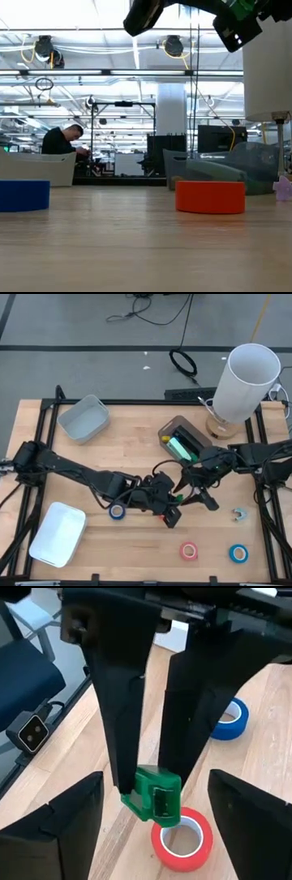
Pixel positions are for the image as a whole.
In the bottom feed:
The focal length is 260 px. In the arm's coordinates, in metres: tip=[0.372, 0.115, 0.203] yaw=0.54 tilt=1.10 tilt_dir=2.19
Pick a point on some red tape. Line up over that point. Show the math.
Red tape: at (182, 839)
Where the gripper would land: (155, 780)
Error right in the image ≈ 0.013 m
Error up in the image ≈ 0.048 m (measured in the arm's xy plane; from this camera angle, the point appears below the landing spot)
Image right, in the arm's axes = (cos(yaw), sin(yaw)) = (cos(0.54), sin(0.54)) = (0.858, 0.514)
Image up, in the arm's axes = (-sin(yaw), cos(yaw)) = (-0.514, 0.858)
Move = error right × image right + error up × image up = 0.013 × (0.858, 0.514) + 0.048 × (-0.514, 0.858) = (-0.014, 0.048) m
New position = tip + move = (0.372, 0.115) + (-0.014, 0.048) = (0.358, 0.163) m
Distance to move = √((-0.014)² + 0.048²) = 0.050 m
Lined up before the move (within 0.02 m)? 0.050 ≥ 0.02, so no
